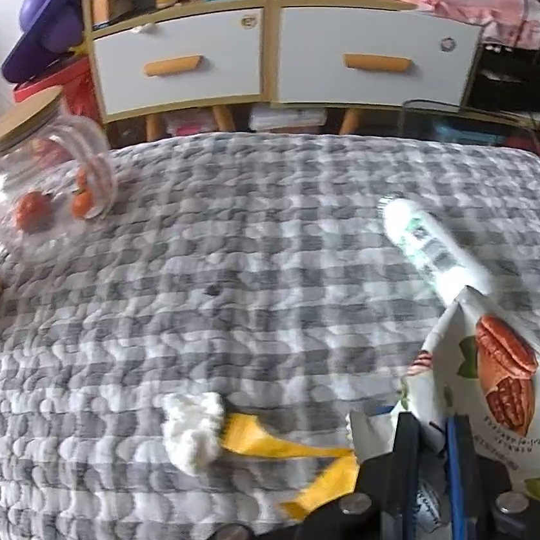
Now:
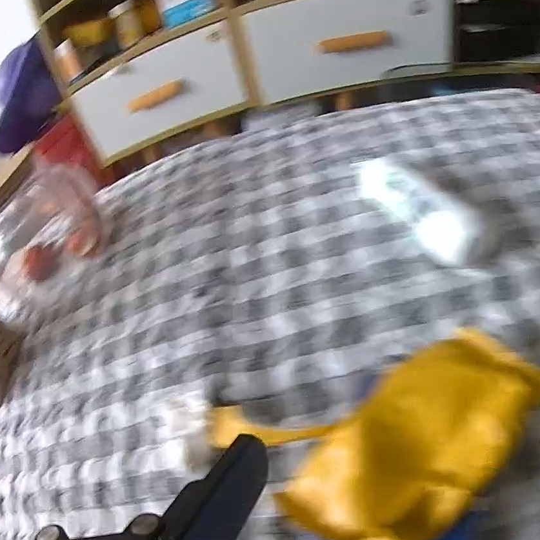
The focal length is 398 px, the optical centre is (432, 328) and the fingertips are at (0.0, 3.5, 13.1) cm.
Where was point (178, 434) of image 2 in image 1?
[187, 431]
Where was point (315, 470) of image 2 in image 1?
[323, 485]
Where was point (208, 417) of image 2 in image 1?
[218, 419]
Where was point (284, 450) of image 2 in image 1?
[293, 462]
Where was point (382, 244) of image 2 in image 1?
[393, 282]
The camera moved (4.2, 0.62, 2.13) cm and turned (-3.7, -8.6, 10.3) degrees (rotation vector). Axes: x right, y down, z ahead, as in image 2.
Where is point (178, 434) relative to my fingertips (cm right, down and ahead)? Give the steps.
Same point in image 1: (187, 431)
Lens distortion: too large to triangulate
Estimated depth ≈ 16.7 cm
Right of the camera ≈ -12.9 cm
Down from the camera ≈ 5.4 cm
From the fingertips = (right, down, depth) - fingertips = (-12.9, 5.4, 16.7) - (0.0, 3.5, 13.1) = (-12.9, 1.9, 3.6) cm
Would the fingertips close on that exact spot? no
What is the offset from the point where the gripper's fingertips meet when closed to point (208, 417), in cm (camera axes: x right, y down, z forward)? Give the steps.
Same point in image 1: (218, 419)
Lens distortion: too large to triangulate
Estimated depth ≈ 17.0 cm
Right of the camera ≈ -11.0 cm
Down from the camera ≈ 4.4 cm
From the fingertips = (right, down, depth) - fingertips = (-11.0, 4.4, 17.0) - (0.0, 3.5, 13.1) = (-11.0, 0.9, 3.9) cm
Would the fingertips close on that exact spot? no
